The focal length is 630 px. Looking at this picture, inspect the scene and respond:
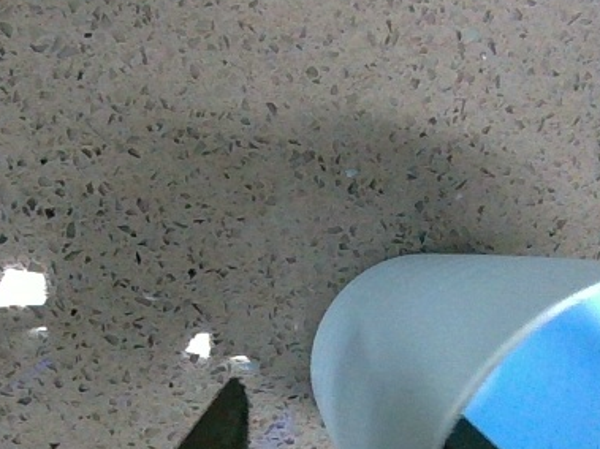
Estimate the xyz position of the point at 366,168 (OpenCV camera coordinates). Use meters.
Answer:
(0.017, -0.014, 0.164)

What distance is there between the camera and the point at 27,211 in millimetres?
142

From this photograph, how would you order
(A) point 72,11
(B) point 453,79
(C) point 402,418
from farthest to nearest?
(B) point 453,79 → (A) point 72,11 → (C) point 402,418

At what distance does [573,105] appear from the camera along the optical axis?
18.0cm

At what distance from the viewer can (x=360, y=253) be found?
6.52 inches

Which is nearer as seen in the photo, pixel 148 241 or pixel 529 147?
pixel 148 241

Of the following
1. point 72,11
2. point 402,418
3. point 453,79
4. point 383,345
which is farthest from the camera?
point 453,79

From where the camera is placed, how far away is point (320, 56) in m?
0.158

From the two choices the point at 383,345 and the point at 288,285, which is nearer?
the point at 383,345

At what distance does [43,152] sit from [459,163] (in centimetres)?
10.4

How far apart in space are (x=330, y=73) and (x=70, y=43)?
0.200 feet

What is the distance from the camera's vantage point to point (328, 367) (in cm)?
14.2

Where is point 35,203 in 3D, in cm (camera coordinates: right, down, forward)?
(-6.0, -0.5, 14.2)

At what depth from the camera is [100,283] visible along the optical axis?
0.148 m

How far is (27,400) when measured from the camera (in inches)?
5.69

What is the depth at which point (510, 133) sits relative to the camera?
0.175 metres

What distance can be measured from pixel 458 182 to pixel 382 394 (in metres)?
0.083

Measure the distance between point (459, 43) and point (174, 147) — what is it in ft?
0.254

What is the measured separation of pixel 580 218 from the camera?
0.184 m

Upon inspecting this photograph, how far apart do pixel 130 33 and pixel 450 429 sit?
111mm

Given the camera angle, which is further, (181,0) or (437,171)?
(437,171)

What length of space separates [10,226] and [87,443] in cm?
5.6

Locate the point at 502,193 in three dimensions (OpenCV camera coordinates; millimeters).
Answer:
(55, -8, 176)
